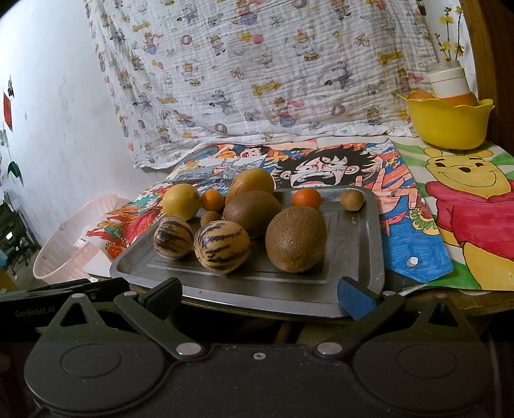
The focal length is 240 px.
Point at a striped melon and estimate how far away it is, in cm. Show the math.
Location: (222, 243)
Edges: (198, 260), (245, 231)
Span in pixels = √((245 - 198)² + (260 - 231)²) = 55 px
Physical span ≈ 5.0 cm
Distance = focal length × physical span / span in pixels = 240 × 5.0 / 55 = 21.8 cm
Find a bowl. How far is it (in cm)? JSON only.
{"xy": [443, 125], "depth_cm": 30.7}
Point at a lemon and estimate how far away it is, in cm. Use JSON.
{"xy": [181, 201], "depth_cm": 32.8}
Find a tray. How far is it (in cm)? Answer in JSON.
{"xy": [257, 286], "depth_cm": 20.6}
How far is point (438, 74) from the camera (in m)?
0.269
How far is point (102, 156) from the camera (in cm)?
88.5
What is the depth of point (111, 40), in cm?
53.6
